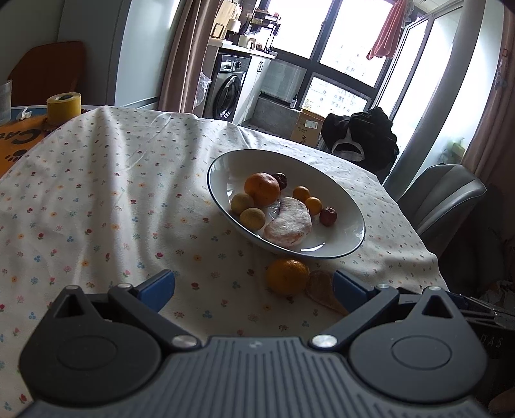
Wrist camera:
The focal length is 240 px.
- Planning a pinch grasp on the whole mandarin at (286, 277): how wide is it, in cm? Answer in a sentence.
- A gripper closing on the whole mandarin at (286, 277) needs an opening of about 3.9 centimetres.
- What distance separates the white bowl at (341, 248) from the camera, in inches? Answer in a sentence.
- Looking through the camera, the white bowl at (341, 248) is about 10.2 inches away.
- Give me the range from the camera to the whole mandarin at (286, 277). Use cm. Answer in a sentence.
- The camera sees the whole mandarin at (286, 277) at a depth of 20.1 centimetres.
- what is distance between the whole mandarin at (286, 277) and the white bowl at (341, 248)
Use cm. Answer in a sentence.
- The white bowl at (341, 248) lies at a distance from the whole mandarin at (286, 277) of about 9.3 centimetres.
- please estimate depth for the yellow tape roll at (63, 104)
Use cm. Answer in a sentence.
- The z-distance from the camera to the yellow tape roll at (63, 104) is 31.8 centimetres.
